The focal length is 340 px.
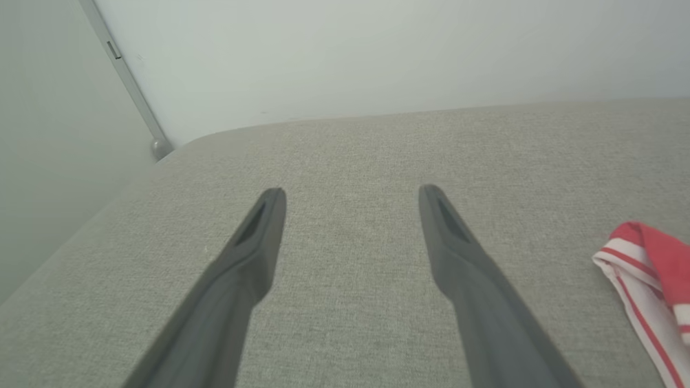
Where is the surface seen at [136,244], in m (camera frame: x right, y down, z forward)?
(-0.188, 0.045, 0.319)

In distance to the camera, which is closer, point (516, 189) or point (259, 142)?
point (516, 189)

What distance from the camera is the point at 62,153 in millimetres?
628

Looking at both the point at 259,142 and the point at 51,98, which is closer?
the point at 259,142

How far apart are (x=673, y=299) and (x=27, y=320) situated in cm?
43.5

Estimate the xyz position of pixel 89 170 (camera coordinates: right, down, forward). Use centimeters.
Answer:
(-49.8, -4.7, 67.8)

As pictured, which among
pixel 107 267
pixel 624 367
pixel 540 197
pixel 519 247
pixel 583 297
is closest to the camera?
pixel 624 367

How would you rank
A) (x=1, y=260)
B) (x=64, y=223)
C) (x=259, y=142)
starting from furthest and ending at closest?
(x=64, y=223)
(x=1, y=260)
(x=259, y=142)

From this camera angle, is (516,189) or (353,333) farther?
(516,189)

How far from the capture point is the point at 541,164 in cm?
28.4

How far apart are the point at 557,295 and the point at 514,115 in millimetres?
261

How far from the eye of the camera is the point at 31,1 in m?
0.556

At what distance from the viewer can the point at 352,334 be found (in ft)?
0.662

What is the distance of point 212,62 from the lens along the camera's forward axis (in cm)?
69.4

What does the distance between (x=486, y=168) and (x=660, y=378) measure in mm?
187

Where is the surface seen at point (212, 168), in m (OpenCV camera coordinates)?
(-0.156, -0.032, 0.411)

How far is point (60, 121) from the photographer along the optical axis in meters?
0.623

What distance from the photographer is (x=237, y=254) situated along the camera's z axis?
83mm

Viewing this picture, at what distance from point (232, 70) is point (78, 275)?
0.509 metres

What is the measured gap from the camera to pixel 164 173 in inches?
17.24

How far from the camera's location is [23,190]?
56.9cm

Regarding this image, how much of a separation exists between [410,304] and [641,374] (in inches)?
4.70

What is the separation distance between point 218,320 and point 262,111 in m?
0.721
